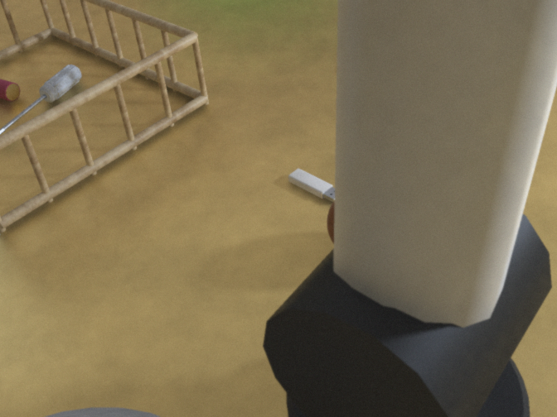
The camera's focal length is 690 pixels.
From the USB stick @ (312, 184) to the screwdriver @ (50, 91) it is 0.331 m.
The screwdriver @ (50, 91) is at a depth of 0.748 m.
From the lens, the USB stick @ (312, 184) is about 0.603 m away.
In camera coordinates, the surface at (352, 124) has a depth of 0.259 m.
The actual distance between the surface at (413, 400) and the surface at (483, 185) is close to 0.106 m.
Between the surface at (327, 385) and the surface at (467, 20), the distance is 0.200 m.
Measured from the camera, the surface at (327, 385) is 0.342 m away.
